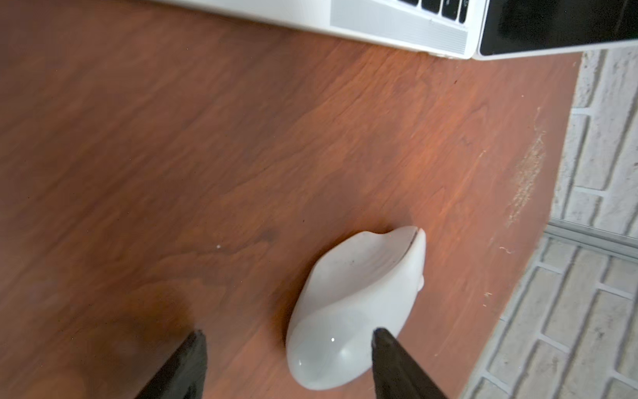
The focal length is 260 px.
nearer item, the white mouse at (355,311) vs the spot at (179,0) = spot at (179,0)
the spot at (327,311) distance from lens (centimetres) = 11.9
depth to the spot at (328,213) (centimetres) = 13.0
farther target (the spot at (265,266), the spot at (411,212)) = spot at (411,212)
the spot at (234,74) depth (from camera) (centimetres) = 8.3
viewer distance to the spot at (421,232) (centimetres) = 15.5
